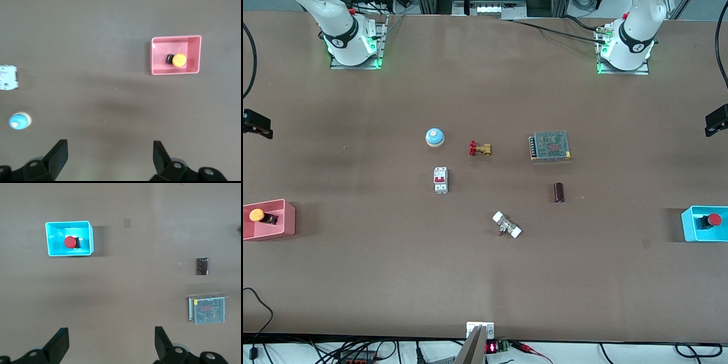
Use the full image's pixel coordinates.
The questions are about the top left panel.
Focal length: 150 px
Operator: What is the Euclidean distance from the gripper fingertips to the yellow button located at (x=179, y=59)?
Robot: Measured at the fingertips, my distance to the yellow button located at (x=179, y=59) is 34.8 centimeters.
